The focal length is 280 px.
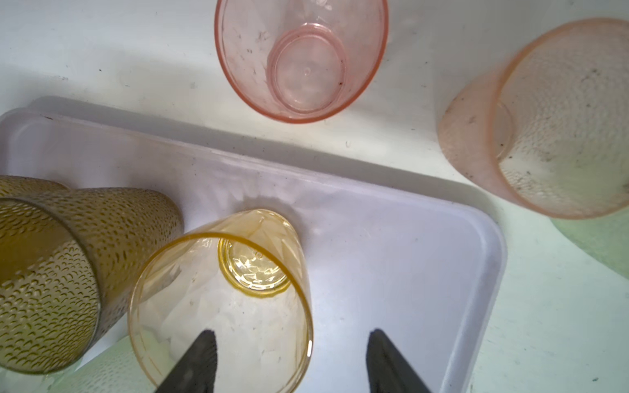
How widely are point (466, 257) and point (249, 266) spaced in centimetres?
15.7

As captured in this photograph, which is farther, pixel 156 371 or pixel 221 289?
pixel 221 289

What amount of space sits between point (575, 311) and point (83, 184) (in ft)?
1.23

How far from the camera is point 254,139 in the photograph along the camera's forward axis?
0.20m

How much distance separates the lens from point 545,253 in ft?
0.68

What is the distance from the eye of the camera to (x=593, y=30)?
114 millimetres

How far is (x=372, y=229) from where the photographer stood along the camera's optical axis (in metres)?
0.20

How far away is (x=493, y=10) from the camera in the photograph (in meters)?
0.18

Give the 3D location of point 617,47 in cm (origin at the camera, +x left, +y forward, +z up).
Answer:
(-12.0, 11.9, 5.6)

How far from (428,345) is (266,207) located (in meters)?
0.15

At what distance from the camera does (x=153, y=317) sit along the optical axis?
0.13 m

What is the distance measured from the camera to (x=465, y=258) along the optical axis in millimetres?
206

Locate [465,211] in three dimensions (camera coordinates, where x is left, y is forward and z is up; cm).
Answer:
(-10.0, 19.6, -0.9)

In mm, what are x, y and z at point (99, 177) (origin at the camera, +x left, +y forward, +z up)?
(167, 199, 14)

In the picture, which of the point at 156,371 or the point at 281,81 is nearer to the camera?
the point at 156,371

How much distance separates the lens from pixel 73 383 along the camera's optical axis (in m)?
0.17

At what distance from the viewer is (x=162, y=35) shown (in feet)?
0.60

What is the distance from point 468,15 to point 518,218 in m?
0.13

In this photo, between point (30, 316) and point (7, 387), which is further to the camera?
point (7, 387)

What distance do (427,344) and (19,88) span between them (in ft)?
1.18

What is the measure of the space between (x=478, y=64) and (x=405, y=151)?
6.8 centimetres
